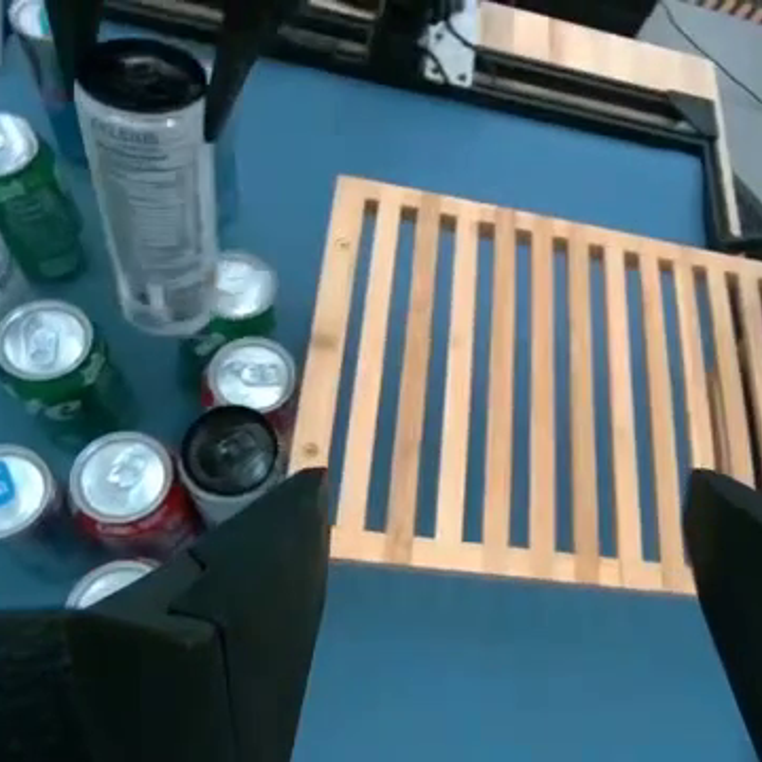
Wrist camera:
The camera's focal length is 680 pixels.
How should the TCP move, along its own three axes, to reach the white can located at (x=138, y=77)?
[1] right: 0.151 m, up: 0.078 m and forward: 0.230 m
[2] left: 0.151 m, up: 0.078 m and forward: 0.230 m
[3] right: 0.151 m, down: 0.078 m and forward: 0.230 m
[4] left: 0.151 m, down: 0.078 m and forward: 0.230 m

[2]

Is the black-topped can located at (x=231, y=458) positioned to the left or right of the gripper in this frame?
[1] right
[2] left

[2]

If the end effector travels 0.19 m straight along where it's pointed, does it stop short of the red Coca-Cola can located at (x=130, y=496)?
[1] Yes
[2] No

[1]

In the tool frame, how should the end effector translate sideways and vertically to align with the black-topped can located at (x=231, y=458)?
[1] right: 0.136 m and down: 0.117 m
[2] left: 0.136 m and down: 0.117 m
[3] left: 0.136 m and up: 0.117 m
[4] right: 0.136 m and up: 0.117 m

[2]

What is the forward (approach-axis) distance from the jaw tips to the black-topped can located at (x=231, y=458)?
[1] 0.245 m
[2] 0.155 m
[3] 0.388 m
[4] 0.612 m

[1]

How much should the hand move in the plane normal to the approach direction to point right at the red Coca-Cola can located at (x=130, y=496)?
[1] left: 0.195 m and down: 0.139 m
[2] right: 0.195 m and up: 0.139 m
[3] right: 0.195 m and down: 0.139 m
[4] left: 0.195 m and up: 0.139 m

[1]

